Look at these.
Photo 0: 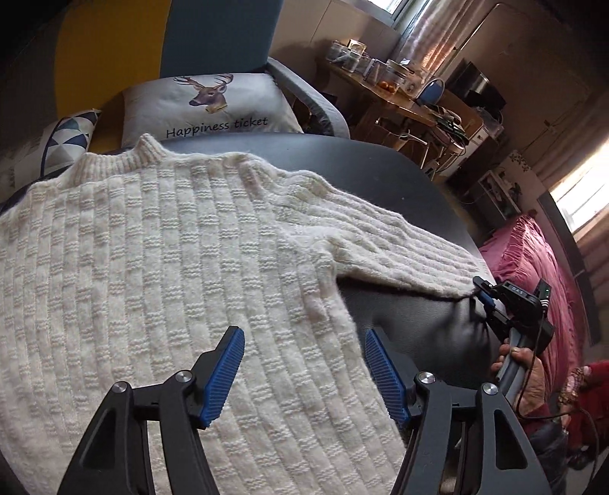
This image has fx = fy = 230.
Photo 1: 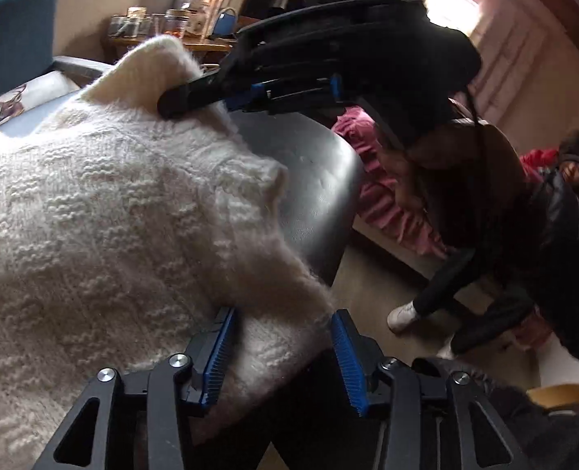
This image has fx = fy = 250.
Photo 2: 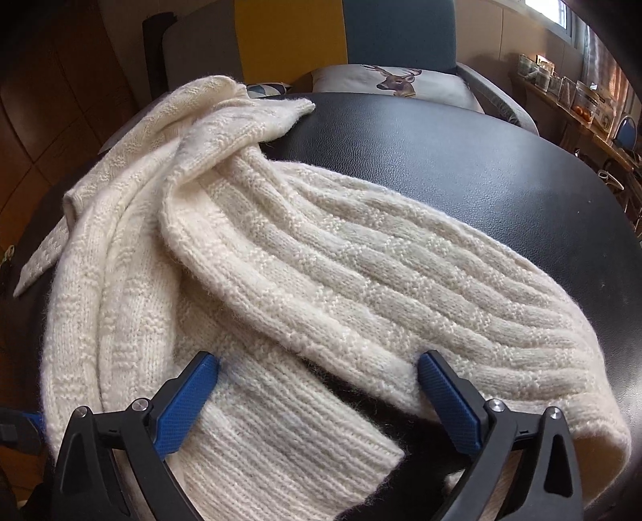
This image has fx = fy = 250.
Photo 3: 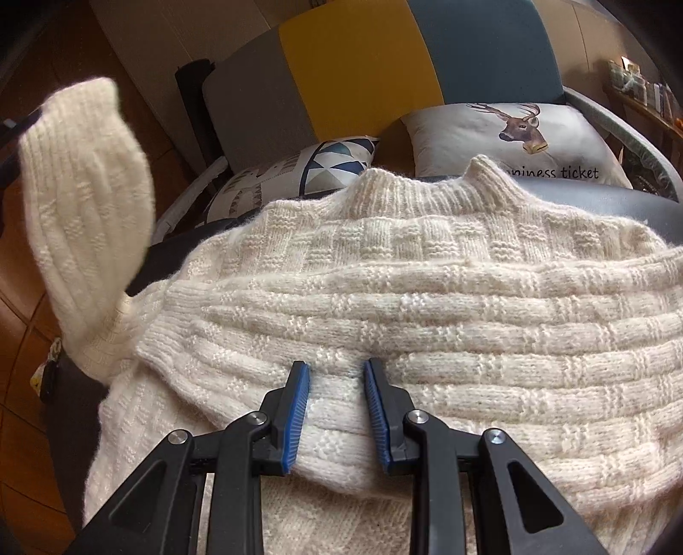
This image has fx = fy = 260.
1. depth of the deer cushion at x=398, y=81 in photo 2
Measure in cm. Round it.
47 cm
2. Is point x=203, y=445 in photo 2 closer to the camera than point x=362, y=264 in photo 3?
yes
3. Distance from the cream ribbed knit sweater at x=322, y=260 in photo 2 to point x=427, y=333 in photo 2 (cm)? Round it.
6 cm
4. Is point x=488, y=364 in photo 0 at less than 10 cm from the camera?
no
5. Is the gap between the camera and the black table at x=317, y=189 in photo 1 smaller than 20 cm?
no
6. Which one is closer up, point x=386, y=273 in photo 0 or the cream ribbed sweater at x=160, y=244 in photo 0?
the cream ribbed sweater at x=160, y=244 in photo 0
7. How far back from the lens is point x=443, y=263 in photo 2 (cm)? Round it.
12 cm
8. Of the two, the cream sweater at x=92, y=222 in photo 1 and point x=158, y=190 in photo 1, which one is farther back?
point x=158, y=190 in photo 1
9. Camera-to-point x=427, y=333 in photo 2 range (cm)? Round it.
11 cm
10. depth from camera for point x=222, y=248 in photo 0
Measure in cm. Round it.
20 cm
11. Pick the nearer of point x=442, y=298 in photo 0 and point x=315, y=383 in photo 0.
point x=315, y=383 in photo 0
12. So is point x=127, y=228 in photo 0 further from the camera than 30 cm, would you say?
no
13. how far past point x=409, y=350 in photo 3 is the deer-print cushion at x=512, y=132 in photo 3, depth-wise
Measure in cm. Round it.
24 cm
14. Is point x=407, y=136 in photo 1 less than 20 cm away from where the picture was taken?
yes
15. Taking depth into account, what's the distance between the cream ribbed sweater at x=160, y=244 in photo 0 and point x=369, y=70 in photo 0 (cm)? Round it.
114 cm
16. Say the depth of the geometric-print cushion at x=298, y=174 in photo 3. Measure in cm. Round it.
54 cm
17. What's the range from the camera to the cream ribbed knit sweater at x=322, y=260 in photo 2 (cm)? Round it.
13 cm
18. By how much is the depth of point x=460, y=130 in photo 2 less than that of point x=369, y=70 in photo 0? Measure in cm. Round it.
55 cm
